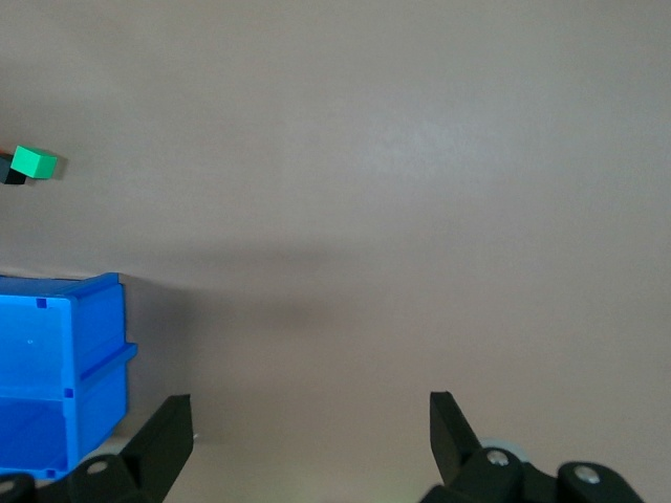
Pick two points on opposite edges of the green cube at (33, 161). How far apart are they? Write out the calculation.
True size ≈ 4.1 cm
Edge pixels: (29, 176), (38, 149)
Size in the image = √((38 − 29)² + (176 − 149)²) = 28 px
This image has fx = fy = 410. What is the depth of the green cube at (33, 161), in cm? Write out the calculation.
Depth = focal length × true size ÷ size in the image = 410 × 4.1 ÷ 28 = 60.0 cm
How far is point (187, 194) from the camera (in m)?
0.61
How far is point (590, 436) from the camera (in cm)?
63.5
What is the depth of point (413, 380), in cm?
63.9
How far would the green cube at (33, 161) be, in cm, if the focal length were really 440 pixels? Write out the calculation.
Depth = focal length × true size ÷ size in the image = 440 × 4.1 ÷ 28 = 64.4 cm
